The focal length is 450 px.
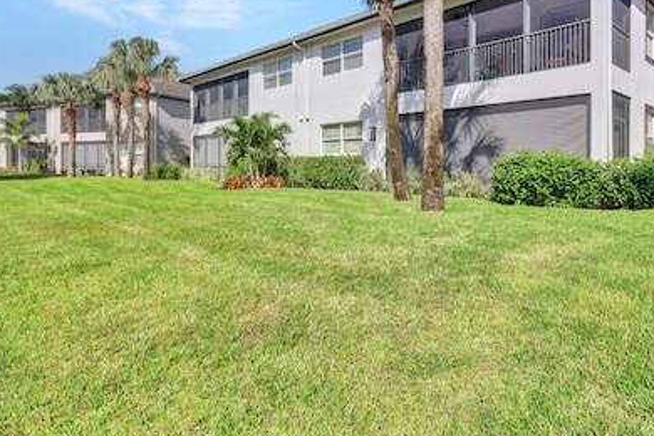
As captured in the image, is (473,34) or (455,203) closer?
(455,203)

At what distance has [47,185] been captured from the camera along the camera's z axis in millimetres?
23523

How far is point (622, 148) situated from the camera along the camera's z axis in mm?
11232

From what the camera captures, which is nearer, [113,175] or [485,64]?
[485,64]

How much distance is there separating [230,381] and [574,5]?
41.8 ft

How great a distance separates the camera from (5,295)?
17.4ft

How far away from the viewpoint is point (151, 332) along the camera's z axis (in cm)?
420

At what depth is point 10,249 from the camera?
24.2 feet

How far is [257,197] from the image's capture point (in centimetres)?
1390

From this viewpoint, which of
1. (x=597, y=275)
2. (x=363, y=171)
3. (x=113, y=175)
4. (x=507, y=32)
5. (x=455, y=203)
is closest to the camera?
(x=597, y=275)

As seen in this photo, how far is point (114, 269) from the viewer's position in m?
6.02

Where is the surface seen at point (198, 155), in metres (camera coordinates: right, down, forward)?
(-7.56, -4.02, 29.38)

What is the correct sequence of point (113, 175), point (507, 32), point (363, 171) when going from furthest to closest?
point (113, 175), point (363, 171), point (507, 32)

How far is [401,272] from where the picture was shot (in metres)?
5.31

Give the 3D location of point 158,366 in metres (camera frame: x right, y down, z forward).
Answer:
(-1.15, 1.04, 3.65)

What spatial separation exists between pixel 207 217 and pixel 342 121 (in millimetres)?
10395

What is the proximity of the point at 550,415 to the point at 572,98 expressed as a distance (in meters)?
10.7

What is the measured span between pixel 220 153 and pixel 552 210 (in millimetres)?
21294

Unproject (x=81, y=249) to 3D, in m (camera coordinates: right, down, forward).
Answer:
(-3.35, 0.38, 7.19)

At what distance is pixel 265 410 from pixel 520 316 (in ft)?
7.52

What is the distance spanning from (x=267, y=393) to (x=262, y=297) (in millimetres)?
1709

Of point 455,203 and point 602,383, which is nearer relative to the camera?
point 602,383

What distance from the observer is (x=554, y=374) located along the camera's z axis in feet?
9.83
